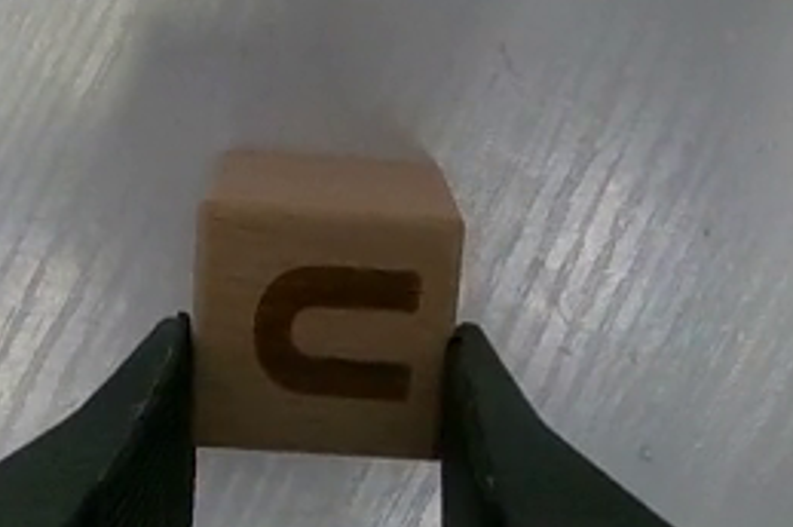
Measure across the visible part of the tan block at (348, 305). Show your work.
Actual size: about 2.9 cm
Endpoints: (198, 297), (455, 311)
Apparent size = sqrt((455 - 198)^2 + (311 - 297)^2) = 257 px
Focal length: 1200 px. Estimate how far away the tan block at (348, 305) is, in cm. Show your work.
Depth = focal length * actual size / apparent size = 1200 * 2.9 / 257 = 13.5 cm
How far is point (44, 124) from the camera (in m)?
0.16
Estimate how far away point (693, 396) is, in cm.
17.1
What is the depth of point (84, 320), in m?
0.16
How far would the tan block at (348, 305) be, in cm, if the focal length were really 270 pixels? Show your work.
Depth = focal length * actual size / apparent size = 270 * 2.9 / 257 = 3.0 cm
